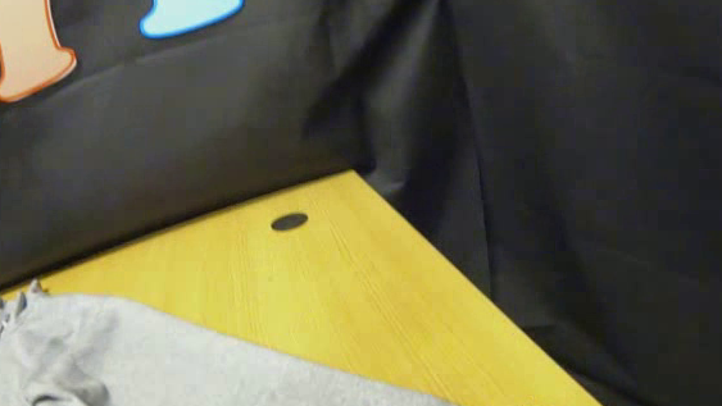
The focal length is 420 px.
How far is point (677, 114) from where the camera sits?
0.445 meters

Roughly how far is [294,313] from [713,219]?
59.1 cm

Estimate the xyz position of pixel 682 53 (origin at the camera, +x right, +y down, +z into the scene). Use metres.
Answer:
(0.423, -0.256, 0.402)

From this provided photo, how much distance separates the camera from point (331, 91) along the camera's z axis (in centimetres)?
69.9

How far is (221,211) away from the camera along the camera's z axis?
0.688 metres

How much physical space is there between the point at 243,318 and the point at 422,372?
196 millimetres

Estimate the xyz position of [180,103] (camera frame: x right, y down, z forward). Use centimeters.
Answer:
(-29.7, -19.1, 61.4)

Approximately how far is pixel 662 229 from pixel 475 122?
0.426 m

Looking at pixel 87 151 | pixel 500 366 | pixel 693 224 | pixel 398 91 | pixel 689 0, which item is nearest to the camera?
pixel 500 366

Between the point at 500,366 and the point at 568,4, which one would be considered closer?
the point at 500,366

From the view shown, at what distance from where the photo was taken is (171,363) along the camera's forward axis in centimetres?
32.9

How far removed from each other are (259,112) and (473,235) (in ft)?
1.770

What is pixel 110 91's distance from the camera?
566 mm

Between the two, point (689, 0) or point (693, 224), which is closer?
point (689, 0)

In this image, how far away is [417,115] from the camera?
75.8 cm

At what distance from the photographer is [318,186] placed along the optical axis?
0.722 meters

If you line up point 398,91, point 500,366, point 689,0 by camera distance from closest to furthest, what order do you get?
point 500,366, point 689,0, point 398,91

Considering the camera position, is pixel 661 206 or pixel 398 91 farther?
pixel 398 91

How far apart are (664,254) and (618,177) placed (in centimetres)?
16.4

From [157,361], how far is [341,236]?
287 millimetres

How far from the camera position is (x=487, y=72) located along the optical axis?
71.0 centimetres

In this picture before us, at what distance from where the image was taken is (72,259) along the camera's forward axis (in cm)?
62.1

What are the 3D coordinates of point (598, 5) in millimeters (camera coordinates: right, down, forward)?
(336, -354, 478)
